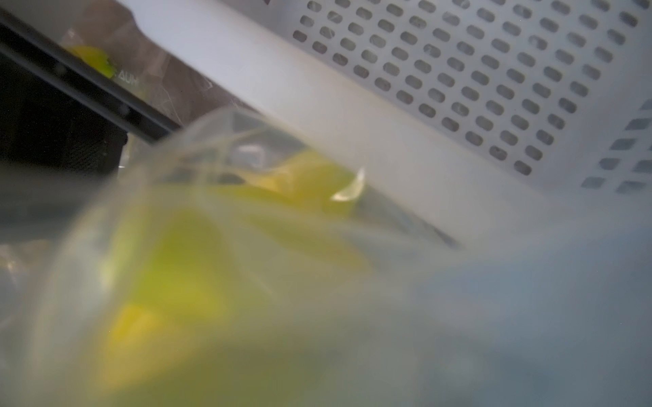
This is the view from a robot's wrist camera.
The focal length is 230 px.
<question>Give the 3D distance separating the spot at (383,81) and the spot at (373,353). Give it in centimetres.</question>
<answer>17.5 cm</answer>
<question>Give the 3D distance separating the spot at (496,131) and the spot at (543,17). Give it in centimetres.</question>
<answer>6.3 cm</answer>
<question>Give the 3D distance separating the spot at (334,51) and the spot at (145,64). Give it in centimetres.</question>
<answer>15.1 cm</answer>
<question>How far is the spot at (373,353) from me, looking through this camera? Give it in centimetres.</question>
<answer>16.2 cm</answer>
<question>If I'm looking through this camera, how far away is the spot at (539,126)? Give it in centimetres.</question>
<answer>13.5 cm</answer>
